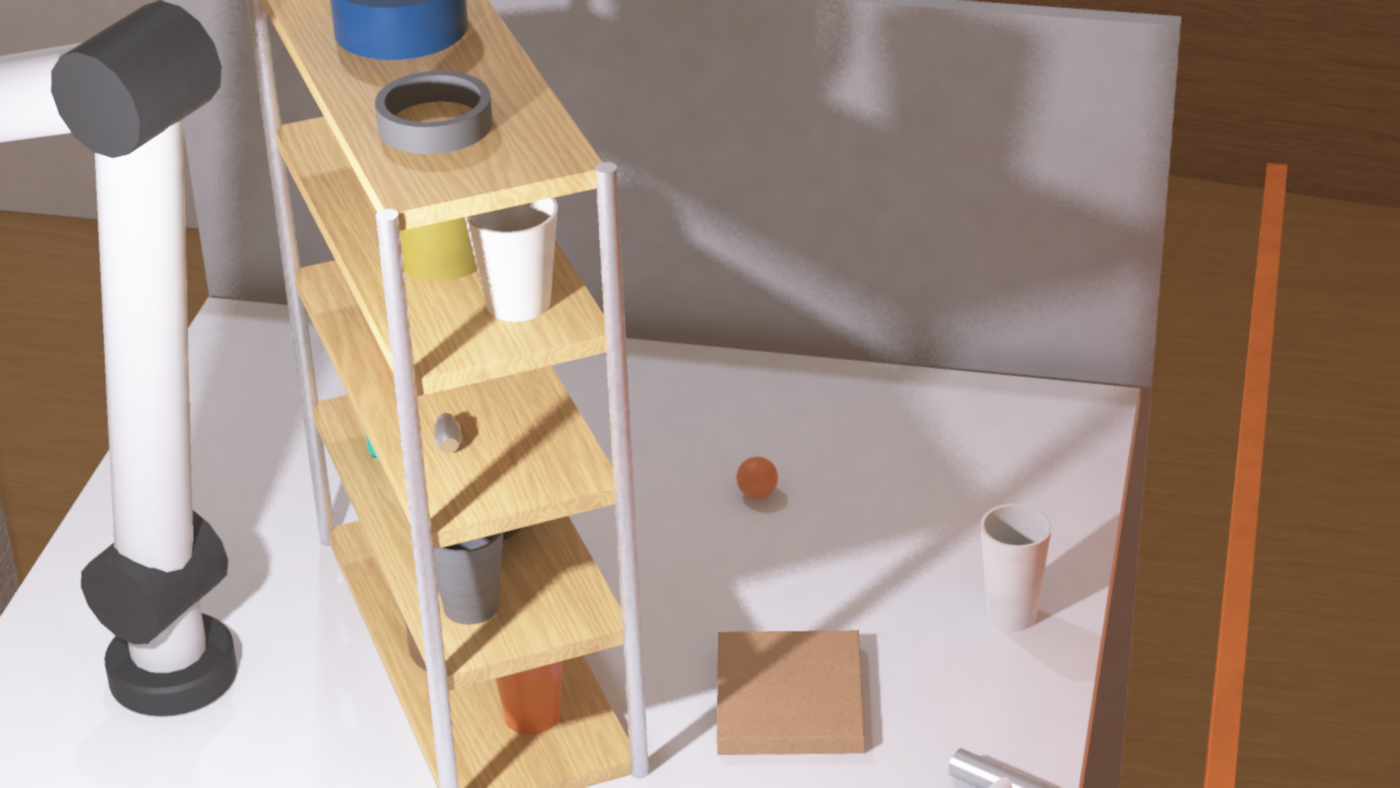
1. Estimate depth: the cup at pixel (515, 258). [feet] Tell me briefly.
Looks like 7.2 feet.
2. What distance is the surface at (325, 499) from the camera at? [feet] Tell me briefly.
Estimated at 9.0 feet.
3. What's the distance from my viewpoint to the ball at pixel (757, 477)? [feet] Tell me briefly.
Close to 9.2 feet.
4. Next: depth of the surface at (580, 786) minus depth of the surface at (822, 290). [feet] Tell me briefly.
Approximately -1.7 feet.
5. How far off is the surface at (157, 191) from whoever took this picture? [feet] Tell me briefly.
That's 7.4 feet.
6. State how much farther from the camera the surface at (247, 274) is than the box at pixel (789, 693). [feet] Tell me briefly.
Estimated 2.0 feet.
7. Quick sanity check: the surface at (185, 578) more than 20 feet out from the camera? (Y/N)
N
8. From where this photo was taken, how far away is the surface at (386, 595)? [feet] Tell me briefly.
Its depth is about 8.8 feet.
